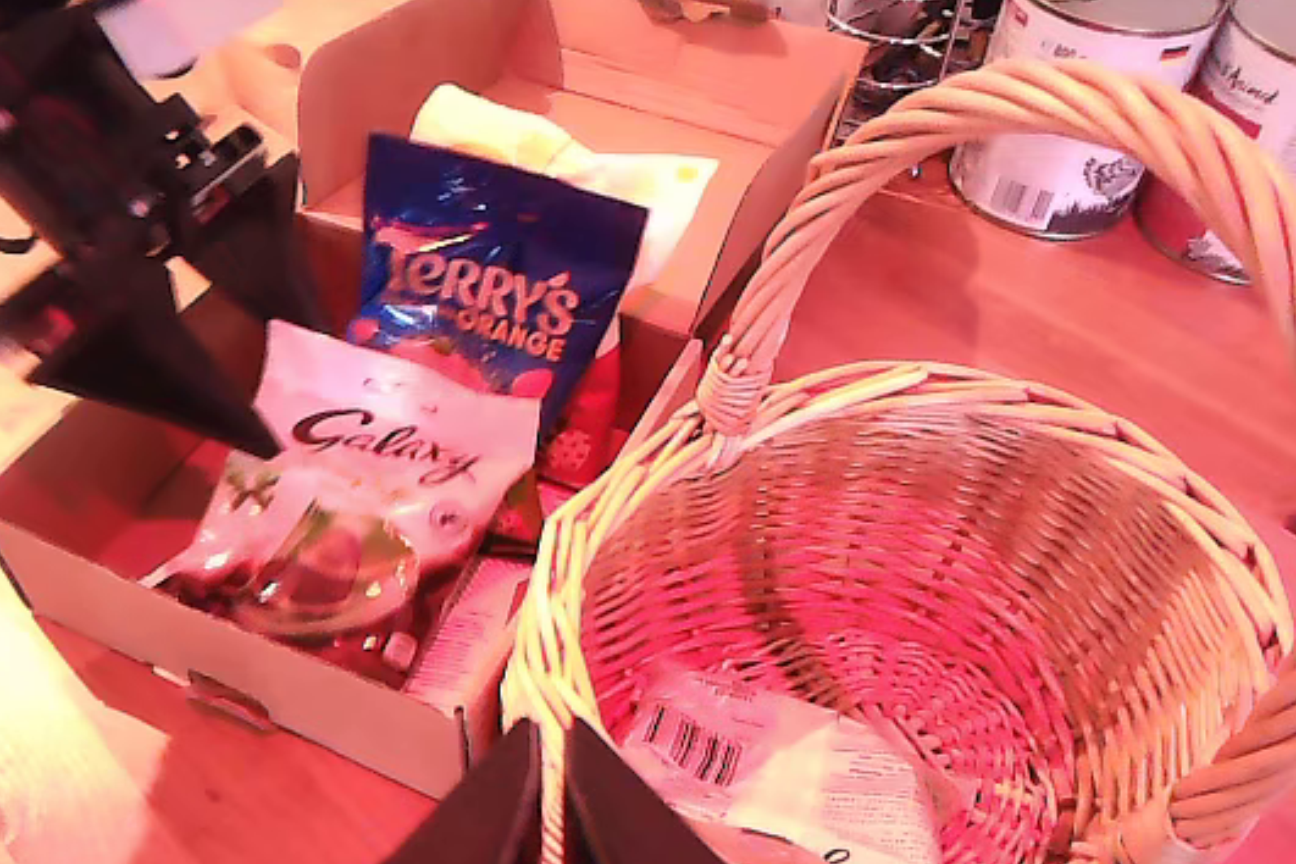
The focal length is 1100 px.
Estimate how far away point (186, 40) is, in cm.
33.8
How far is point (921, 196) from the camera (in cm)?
61.9
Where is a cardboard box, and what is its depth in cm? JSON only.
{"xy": [552, 40], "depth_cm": 62.2}
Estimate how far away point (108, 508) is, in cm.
43.9
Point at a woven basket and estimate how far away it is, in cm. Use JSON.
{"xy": [960, 557], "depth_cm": 37.0}
